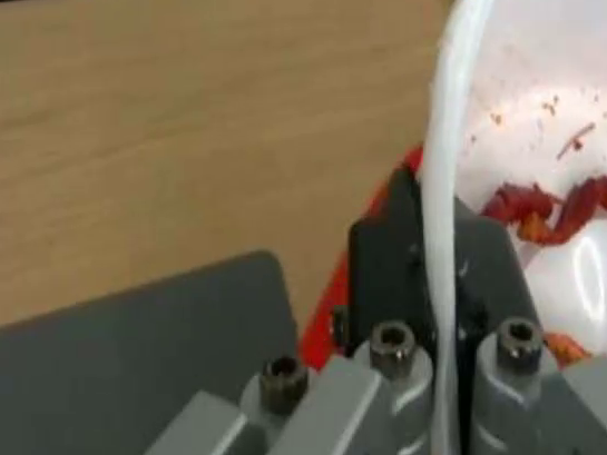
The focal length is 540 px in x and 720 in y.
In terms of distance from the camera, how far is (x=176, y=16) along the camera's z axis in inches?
22.18

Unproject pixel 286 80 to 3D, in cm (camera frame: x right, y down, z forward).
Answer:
(-1.5, -11.1, 54.3)

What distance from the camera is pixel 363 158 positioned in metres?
0.52

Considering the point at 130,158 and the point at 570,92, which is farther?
the point at 130,158

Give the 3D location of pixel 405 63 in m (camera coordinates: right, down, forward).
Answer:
(0.112, -0.133, 0.571)

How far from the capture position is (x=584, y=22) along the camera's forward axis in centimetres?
18.7

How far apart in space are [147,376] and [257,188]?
0.497 feet

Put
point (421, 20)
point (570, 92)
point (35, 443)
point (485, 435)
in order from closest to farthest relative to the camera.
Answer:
point (485, 435) → point (570, 92) → point (35, 443) → point (421, 20)

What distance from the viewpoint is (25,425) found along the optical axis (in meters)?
0.40

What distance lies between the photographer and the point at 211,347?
1.410 ft

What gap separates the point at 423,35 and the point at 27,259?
420 millimetres

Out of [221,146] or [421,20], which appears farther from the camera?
[421,20]

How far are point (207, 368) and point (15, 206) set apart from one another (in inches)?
7.45

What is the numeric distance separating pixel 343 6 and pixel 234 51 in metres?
0.13

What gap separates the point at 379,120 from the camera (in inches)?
21.08

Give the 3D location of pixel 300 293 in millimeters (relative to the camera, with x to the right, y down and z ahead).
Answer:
(-1, 41, 455)

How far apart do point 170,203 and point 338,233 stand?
0.475 feet

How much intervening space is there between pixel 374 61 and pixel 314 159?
12.1cm

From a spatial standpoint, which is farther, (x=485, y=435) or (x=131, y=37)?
(x=131, y=37)

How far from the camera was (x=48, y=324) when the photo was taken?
0.42 metres

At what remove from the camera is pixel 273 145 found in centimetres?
51.1

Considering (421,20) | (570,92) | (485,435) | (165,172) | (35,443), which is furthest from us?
(421,20)

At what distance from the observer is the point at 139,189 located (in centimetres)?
47.9
